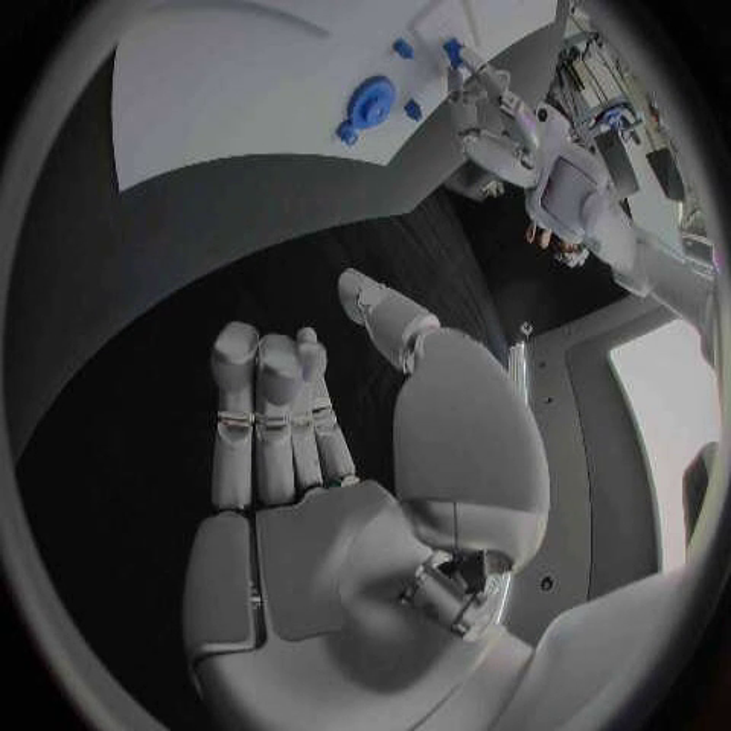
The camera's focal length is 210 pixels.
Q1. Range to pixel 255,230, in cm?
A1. 25.6 centimetres

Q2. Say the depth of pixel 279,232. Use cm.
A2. 30.8 centimetres

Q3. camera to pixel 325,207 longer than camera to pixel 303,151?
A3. yes

